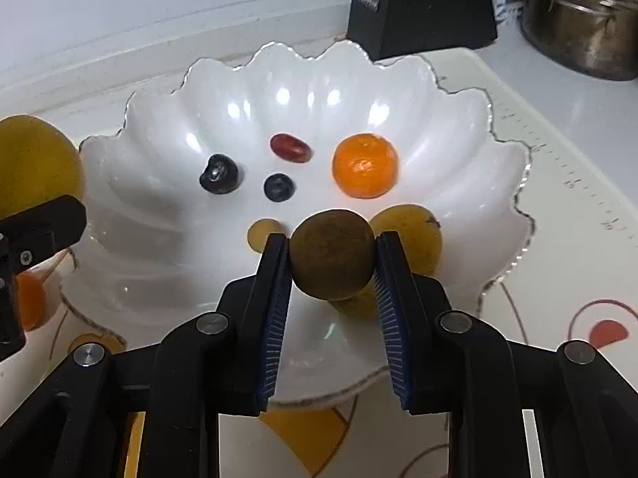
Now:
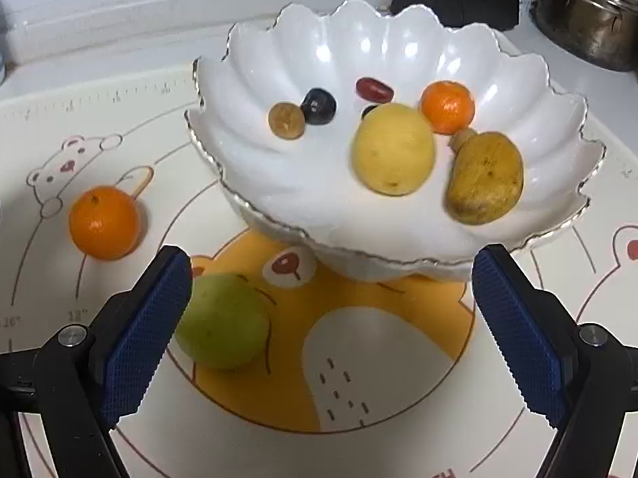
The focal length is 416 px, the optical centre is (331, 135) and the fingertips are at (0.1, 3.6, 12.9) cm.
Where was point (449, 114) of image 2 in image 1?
[360, 177]
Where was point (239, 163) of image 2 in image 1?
[105, 262]
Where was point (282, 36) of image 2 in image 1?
[189, 96]
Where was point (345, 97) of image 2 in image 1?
[260, 157]
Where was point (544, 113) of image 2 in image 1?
[477, 170]
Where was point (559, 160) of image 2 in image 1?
[488, 235]
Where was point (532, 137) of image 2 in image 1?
[461, 203]
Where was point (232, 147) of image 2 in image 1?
[109, 239]
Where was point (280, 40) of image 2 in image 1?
[187, 102]
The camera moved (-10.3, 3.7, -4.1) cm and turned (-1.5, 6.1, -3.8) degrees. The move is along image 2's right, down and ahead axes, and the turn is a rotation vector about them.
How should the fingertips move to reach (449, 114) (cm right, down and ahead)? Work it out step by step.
Same point in image 1: (360, 177)
Lens distortion: small
Corrected for the turn = (360, 177) rotated by (1.5, -6.1, 3.8) degrees = (313, 166)
Shift in x = 313 - 449 = -136 px
Pixels from centre = 313 - 331 = -18 px
Depth = (focal length * move right - pixels from centre * move ahead) / shift = (416 * (-10.3) - (-18) * (-4.1)) / (-136) = (-4284.8 - 73.8) / (-136) = -4358.6 / (-136) = 32.0 cm
Right of the camera ~ 9.4 cm
Down from the camera ~ -1.6 cm
Offset = (right, down, depth) - fingertips = (9.4, -1.6, 32.0) - (0.1, 3.6, 12.9) = (9.3, -5.2, 19.1) cm
Is that point where the fingertips would close? no
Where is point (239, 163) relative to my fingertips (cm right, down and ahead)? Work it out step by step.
Same point in image 1: (105, 262)
Lens distortion: too large to triangulate
Estimated depth ~ 25.8 cm
Right of the camera = (x - centre x) * depth / focal length = (239 - 331) * 25.8 / 416 = -5.7 cm
Down from the camera = (y - centre y) * depth / focal length = (163 - 135) * 25.8 / 416 = 1.7 cm
Offset = (right, down, depth) - fingertips = (-5.7, 1.7, 25.8) - (0.1, 3.6, 12.9) = (-5.8, -1.9, 12.9) cm
Is that point where the fingertips would close? no
